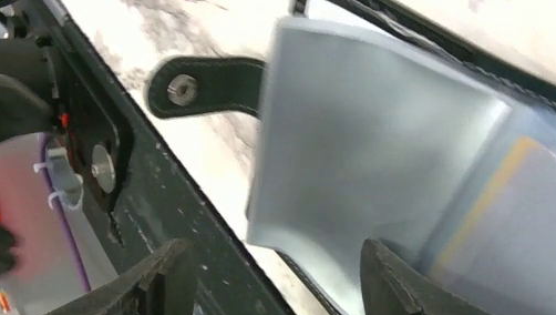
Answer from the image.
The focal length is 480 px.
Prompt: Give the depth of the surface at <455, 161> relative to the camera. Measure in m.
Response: 0.115 m.

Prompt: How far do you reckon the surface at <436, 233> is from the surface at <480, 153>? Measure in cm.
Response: 2.6 cm.

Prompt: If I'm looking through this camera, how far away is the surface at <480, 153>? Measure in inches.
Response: 4.3 in.

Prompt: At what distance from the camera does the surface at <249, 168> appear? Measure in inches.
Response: 7.7 in.

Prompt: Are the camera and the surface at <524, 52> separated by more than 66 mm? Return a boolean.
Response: True

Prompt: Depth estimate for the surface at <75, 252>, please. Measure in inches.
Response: 15.1 in.

